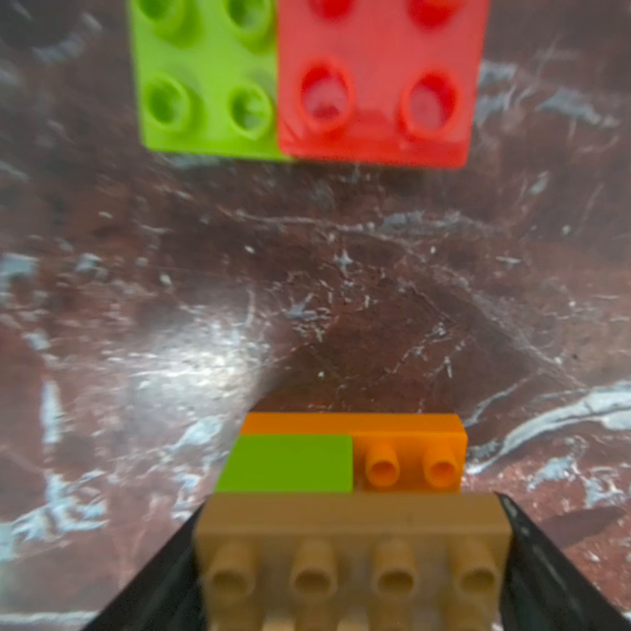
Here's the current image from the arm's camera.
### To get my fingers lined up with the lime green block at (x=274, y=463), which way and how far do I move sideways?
Around 21 mm left.

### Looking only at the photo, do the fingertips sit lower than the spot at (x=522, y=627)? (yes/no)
No.

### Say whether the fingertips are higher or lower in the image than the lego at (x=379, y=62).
In the image, the fingertips appear lower than the lego at (x=379, y=62).

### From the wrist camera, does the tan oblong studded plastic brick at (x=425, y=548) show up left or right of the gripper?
Right.

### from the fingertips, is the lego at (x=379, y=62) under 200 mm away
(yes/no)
yes

